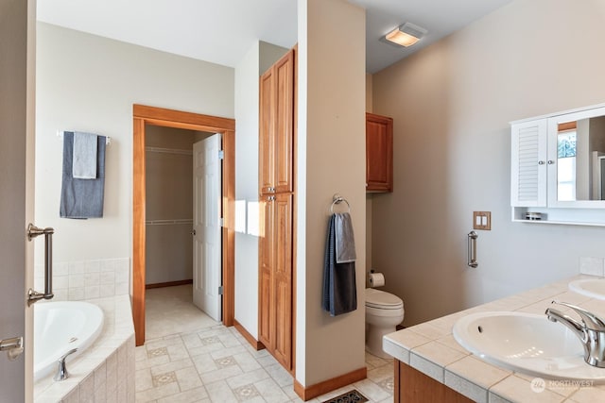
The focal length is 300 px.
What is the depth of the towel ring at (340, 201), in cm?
205.9
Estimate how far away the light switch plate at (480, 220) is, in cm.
230.9
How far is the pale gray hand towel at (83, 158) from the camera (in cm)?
246.5
